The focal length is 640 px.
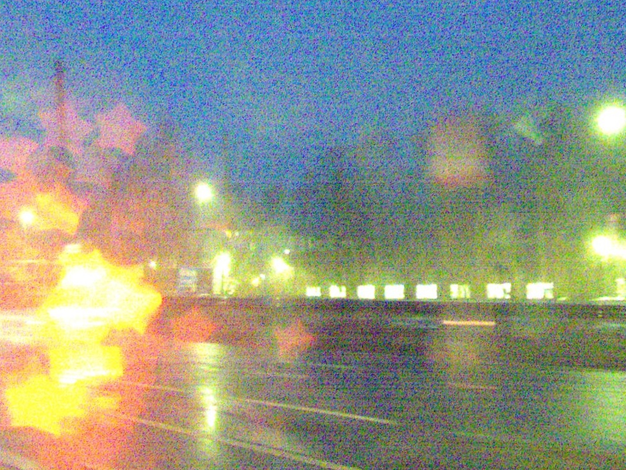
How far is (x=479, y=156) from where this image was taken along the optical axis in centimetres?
4751

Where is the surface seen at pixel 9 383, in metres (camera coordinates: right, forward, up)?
(-5.15, 10.80, -2.46)

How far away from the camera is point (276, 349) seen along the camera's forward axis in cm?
1579

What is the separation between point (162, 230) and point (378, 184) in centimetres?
2991

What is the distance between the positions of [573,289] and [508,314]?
2600 cm

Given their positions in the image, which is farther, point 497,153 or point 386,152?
point 386,152

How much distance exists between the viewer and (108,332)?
16809 mm

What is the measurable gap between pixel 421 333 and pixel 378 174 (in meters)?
45.6

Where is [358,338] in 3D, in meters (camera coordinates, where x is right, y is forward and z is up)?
(1.10, 15.45, -2.45)

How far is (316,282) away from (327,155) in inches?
438

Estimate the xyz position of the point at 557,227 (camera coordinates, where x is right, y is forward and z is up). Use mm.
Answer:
(17684, 46151, 479)

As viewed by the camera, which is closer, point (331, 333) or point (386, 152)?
point (331, 333)

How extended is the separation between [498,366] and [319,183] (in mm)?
45563

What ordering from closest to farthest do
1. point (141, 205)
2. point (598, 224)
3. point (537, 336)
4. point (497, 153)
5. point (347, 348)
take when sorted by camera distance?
point (537, 336) < point (347, 348) < point (598, 224) < point (497, 153) < point (141, 205)

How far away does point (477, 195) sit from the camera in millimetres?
51623

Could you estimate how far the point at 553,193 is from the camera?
4646 centimetres

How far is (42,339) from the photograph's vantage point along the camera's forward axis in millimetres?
17880

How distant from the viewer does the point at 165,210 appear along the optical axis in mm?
74089

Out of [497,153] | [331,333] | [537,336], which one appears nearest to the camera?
[537,336]

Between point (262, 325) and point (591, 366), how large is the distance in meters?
9.62

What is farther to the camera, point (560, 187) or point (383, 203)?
point (383, 203)

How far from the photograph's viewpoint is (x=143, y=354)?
49.7 ft

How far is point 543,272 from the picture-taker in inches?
1784
